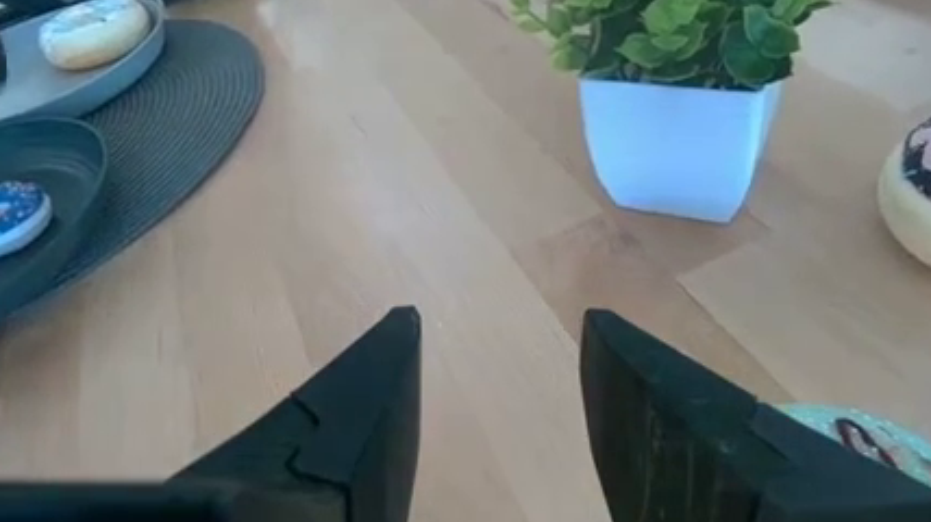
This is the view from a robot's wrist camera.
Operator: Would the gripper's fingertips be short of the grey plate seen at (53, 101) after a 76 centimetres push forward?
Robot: no
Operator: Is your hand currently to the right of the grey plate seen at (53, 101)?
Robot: yes
